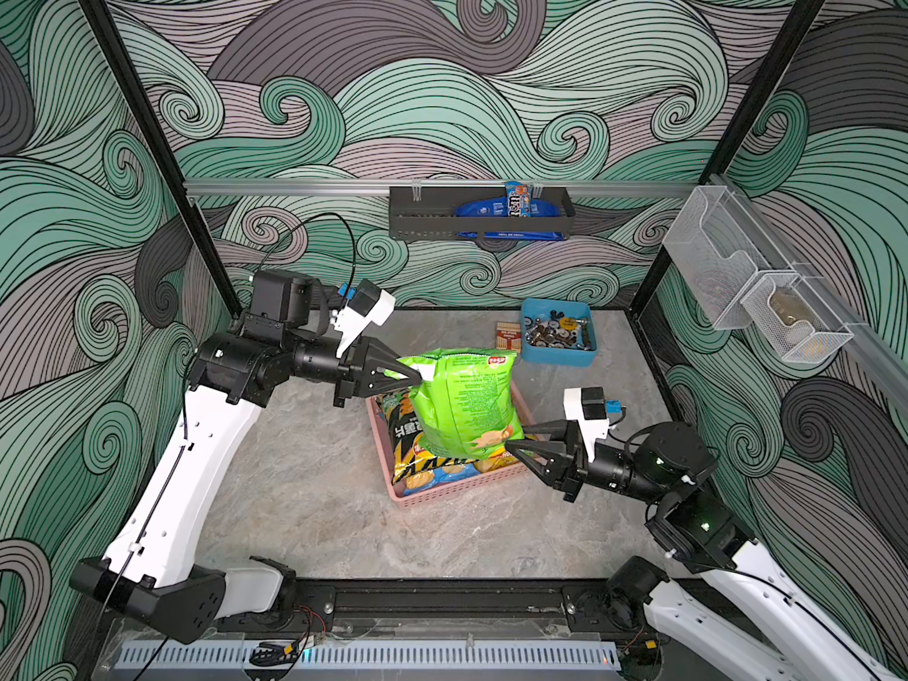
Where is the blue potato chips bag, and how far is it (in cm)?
(445, 476), 86.6 cm
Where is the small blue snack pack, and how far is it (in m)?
(518, 195), 0.926 m
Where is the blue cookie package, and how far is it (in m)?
(488, 207), 0.947 m
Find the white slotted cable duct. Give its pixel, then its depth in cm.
(601, 656), 70.3 cm
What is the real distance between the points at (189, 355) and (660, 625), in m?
1.084
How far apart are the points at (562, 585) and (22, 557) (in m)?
0.861
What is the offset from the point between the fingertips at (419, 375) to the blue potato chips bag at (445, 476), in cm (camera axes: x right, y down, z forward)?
5.4, 23.3, 32.7
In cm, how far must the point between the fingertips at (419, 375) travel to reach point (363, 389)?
7.3
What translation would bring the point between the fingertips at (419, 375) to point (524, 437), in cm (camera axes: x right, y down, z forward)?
14.3, 8.8, 3.8
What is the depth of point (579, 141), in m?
0.912
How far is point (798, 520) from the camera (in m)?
0.751
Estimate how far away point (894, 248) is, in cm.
60.2
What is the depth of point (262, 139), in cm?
90.4
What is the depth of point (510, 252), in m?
1.142
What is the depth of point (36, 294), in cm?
62.2
